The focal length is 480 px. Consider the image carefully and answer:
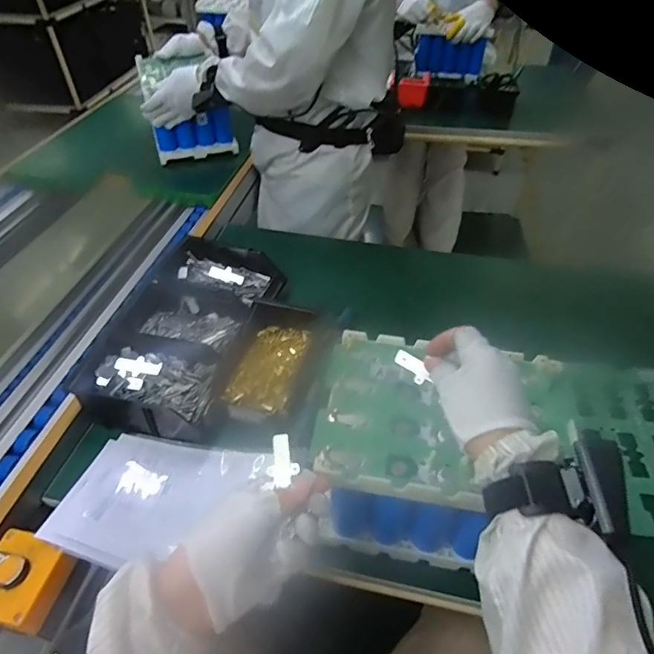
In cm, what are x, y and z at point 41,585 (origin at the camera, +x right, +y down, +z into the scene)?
(-27.2, 24.6, 45.4)

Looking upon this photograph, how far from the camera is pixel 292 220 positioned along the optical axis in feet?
3.34

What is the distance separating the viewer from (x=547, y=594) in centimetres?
30.3

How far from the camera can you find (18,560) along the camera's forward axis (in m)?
0.46

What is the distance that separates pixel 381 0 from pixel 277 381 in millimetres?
626

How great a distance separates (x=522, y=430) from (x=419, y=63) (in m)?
1.45

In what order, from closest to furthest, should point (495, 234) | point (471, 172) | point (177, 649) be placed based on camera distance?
point (177, 649), point (495, 234), point (471, 172)

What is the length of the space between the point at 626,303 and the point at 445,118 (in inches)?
32.25

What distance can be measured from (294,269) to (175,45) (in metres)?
0.64

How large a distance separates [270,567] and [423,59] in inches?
60.52

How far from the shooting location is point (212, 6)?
1464 mm

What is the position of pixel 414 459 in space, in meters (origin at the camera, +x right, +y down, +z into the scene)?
(0.079, 0.121, 0.435)

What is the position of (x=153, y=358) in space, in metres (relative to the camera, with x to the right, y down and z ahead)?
(-0.234, 0.043, 0.643)

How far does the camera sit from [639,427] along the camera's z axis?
2.036 feet

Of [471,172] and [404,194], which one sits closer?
[404,194]

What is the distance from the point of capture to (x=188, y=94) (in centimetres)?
93.7

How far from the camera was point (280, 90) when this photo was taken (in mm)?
793

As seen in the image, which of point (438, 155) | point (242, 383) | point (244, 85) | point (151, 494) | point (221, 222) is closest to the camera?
point (151, 494)

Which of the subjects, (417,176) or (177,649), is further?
(417,176)

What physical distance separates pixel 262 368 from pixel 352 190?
19.85 inches

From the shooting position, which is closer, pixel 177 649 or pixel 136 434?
pixel 177 649

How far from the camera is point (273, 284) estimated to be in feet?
2.55

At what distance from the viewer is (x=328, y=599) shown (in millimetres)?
726
